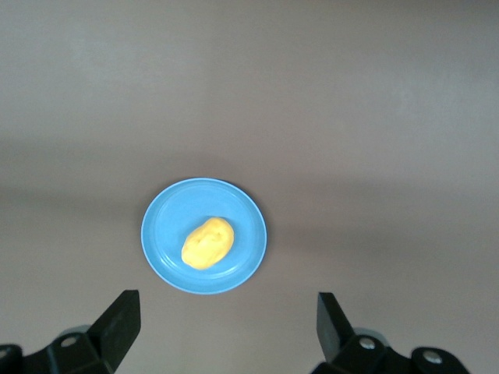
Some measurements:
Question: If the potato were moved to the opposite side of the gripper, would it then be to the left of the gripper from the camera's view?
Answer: no

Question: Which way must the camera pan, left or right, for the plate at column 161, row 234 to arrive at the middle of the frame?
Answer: left

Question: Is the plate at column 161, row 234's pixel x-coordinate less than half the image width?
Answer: yes

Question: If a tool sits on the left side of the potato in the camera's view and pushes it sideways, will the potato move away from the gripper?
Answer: no

